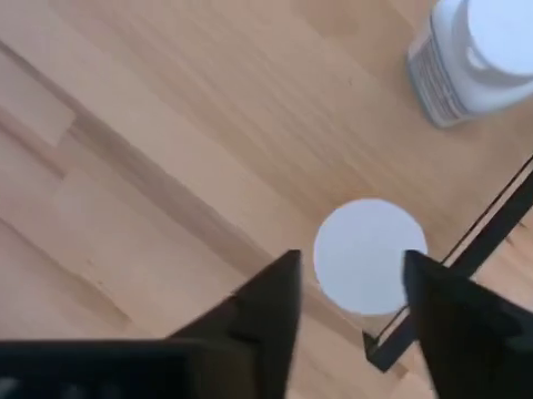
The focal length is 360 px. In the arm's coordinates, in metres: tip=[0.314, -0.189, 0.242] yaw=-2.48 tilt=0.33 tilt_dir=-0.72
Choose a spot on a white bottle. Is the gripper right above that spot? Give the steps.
White bottle: pixel (492, 50)
Where the gripper would land: (354, 247)
Error right in the image ~ 0.045 m
Error up in the image ~ 0.069 m
Image right, in the arm's axes = (cos(yaw), sin(yaw)) = (cos(-2.48), sin(-2.48)) = (-0.789, -0.614)
Image up, in the arm's axes = (-sin(yaw), cos(yaw)) = (0.614, -0.789)
Move = error right * image right + error up * image up = 0.045 * (-0.789, -0.614) + 0.069 * (0.614, -0.789) = (0.007, -0.082) m
New position = tip + move = (0.314, -0.189) + (0.007, -0.082) = (0.321, -0.271) m
Length of the move = sqrt(0.007**2 + (-0.082)**2) = 0.082 m
Lined up (within 0.02 m)? 0.082 >= 0.02, so no
